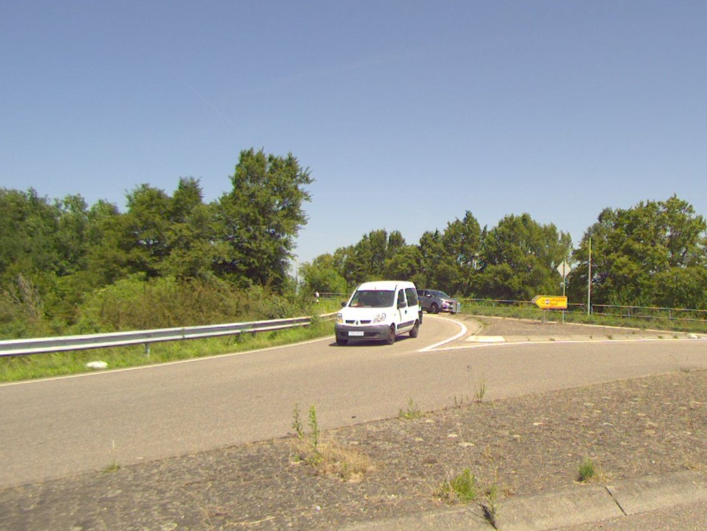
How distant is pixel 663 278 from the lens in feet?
130

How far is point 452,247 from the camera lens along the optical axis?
200ft

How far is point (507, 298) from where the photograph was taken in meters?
52.1

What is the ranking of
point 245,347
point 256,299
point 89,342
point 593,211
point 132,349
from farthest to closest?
1. point 593,211
2. point 256,299
3. point 245,347
4. point 132,349
5. point 89,342

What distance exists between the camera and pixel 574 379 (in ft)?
30.1

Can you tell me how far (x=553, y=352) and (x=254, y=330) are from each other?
1036 cm

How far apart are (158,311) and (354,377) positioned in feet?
39.5

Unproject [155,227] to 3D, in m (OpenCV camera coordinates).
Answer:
(-11.10, -2.03, 35.88)

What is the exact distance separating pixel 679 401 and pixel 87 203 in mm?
70982

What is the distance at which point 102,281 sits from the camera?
35407 mm

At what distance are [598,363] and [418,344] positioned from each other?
495cm

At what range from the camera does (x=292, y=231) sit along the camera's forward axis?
37.7 metres

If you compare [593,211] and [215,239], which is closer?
[215,239]

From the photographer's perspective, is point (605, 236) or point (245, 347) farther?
point (605, 236)

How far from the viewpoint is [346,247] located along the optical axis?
78.9 metres

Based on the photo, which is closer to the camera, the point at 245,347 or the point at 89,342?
the point at 89,342

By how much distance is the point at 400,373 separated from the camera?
10274 millimetres

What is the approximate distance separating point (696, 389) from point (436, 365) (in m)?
4.68

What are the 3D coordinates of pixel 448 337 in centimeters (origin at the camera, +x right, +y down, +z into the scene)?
(274, 196, 1719)

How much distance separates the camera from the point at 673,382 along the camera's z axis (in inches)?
321

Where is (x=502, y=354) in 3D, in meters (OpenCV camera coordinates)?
(3.27, 1.87, 13.04)

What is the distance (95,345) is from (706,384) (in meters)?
13.8

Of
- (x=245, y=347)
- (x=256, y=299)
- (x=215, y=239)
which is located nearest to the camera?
(x=245, y=347)
